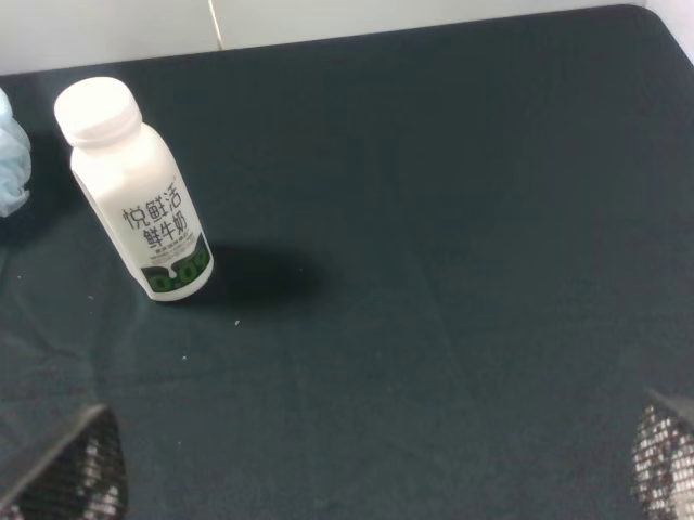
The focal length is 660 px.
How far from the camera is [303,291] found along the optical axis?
0.46 meters

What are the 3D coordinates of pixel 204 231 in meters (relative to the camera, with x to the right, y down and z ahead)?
(-0.108, -0.023, 0.496)

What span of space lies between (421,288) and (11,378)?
0.27 m

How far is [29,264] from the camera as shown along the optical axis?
0.48 m

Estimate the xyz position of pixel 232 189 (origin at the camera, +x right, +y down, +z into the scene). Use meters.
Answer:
(-0.092, -0.057, 0.525)

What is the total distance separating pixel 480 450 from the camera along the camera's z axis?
0.38 m

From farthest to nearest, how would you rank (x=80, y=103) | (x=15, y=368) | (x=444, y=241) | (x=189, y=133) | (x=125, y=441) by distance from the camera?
(x=189, y=133)
(x=444, y=241)
(x=15, y=368)
(x=125, y=441)
(x=80, y=103)

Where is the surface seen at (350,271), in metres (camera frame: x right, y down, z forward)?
(0.001, 0.007, 0.465)

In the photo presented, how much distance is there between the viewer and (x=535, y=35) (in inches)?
25.25

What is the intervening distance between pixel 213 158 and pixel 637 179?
1.102 feet

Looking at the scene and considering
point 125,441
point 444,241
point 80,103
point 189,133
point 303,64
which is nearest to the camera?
point 80,103

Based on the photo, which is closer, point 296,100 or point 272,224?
point 272,224

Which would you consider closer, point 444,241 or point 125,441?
point 125,441

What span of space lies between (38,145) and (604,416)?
0.49m

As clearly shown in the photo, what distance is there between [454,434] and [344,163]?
0.25 meters

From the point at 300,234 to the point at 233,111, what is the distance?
0.543 feet

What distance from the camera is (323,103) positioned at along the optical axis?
1.935 feet

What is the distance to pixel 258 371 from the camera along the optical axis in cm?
41.7

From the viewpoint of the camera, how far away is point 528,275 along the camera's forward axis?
0.46 meters

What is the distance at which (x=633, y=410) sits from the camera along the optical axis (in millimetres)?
388

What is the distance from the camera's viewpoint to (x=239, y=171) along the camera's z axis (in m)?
0.54

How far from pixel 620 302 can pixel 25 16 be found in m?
0.56

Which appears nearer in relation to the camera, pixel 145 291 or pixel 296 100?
pixel 145 291
